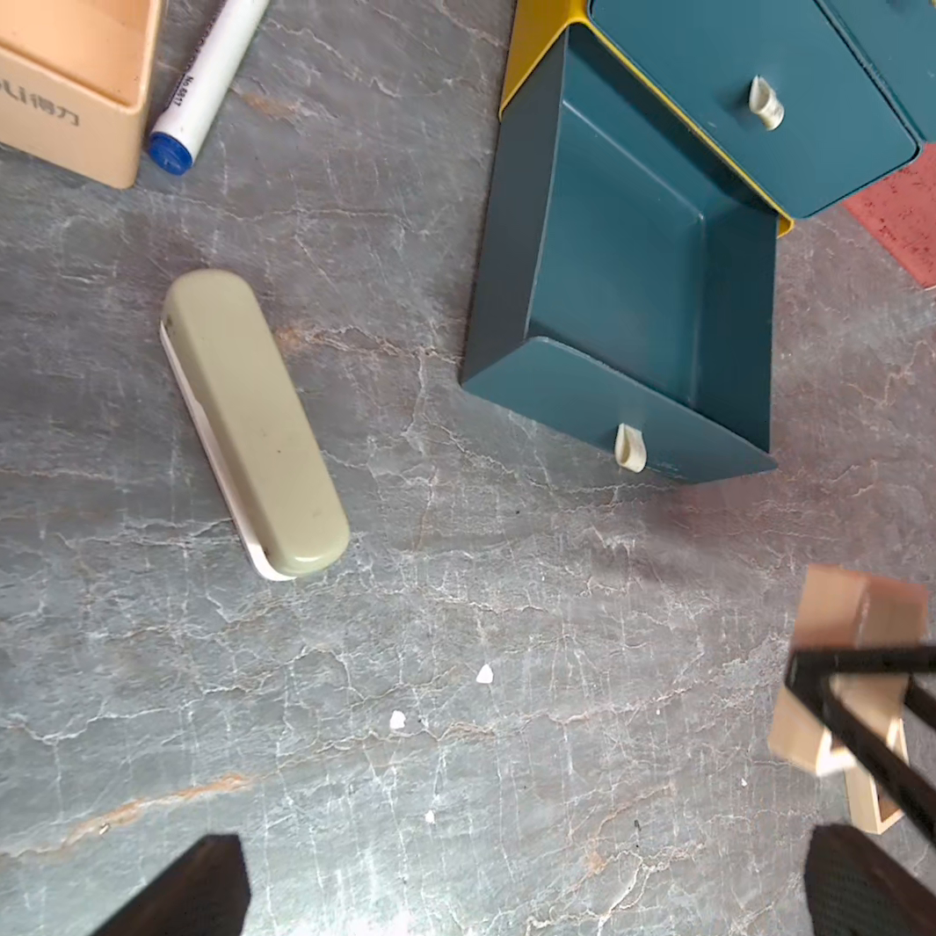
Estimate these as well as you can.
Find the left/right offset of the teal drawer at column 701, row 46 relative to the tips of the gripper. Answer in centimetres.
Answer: 8.4 to the right
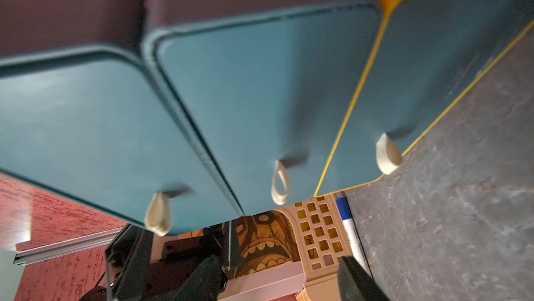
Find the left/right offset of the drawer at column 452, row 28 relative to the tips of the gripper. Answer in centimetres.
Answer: 6.6 to the right
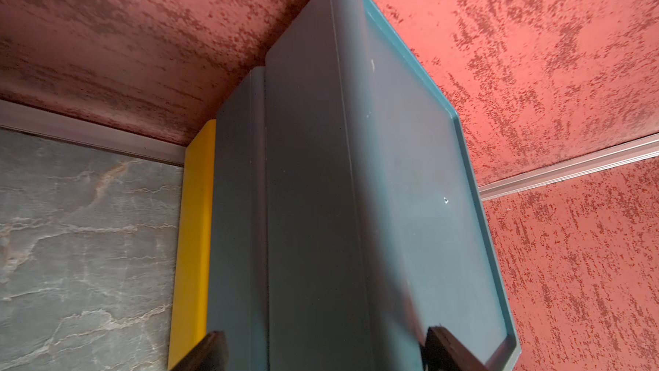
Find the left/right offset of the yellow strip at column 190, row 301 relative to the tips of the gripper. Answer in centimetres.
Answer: 10.4 to the left
